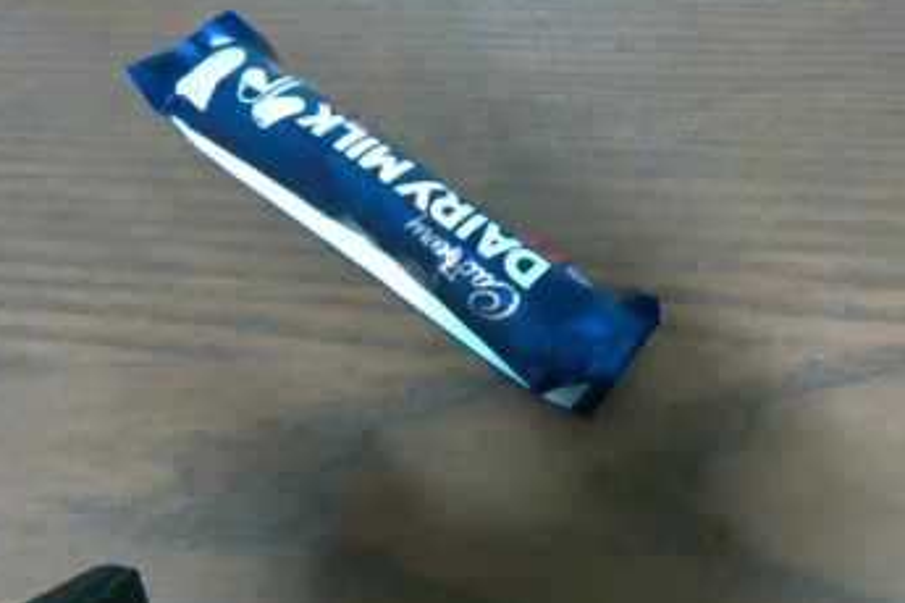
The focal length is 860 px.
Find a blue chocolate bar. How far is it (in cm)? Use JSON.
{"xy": [468, 271], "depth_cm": 19.4}
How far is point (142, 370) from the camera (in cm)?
20.9
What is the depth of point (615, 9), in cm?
25.6
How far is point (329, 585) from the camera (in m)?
0.189
